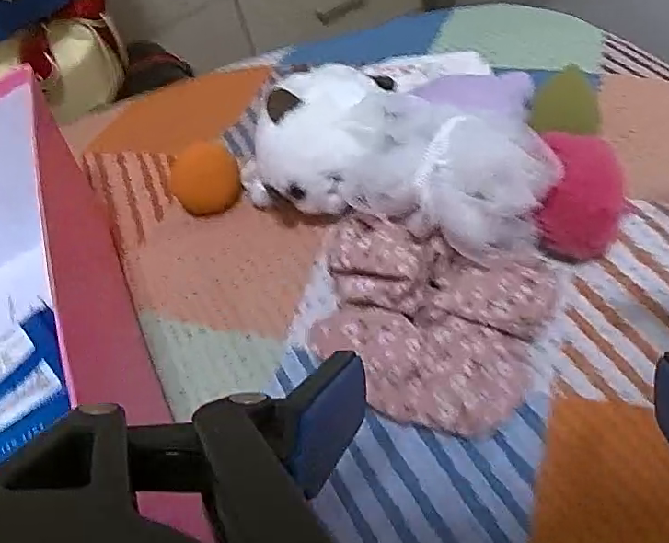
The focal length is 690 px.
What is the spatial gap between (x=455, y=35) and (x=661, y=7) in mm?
370

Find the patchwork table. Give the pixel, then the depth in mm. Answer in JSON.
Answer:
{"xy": [220, 272], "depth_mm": 357}

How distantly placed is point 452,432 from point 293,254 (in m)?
0.131

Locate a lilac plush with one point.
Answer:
(468,93)

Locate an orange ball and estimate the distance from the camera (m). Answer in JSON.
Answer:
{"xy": [208, 176], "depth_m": 0.377}

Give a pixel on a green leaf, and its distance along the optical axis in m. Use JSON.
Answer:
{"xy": [566, 103], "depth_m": 0.334}

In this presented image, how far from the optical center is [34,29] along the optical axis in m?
0.701

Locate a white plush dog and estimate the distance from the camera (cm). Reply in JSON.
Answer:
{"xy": [386, 153], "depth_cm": 29.1}

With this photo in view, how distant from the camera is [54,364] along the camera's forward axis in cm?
30.9

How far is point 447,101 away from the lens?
35.4 cm

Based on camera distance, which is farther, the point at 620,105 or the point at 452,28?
the point at 452,28

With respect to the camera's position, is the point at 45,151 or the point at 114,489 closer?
the point at 114,489

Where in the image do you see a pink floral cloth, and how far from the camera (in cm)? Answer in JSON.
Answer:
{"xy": [445, 318], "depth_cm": 28.1}

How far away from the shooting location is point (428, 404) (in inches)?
10.28

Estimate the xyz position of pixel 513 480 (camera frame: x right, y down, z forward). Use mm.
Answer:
(63, 80, 243)

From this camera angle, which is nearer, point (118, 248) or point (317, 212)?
point (317, 212)

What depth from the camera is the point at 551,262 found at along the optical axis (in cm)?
30.7

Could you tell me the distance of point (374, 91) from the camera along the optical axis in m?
0.335

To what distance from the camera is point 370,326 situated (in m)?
0.274

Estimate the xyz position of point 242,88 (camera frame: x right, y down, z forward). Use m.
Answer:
(-0.072, -0.134, 0.502)

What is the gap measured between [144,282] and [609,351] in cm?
24.1

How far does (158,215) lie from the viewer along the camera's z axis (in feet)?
1.330

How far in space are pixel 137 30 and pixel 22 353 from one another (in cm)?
77.6
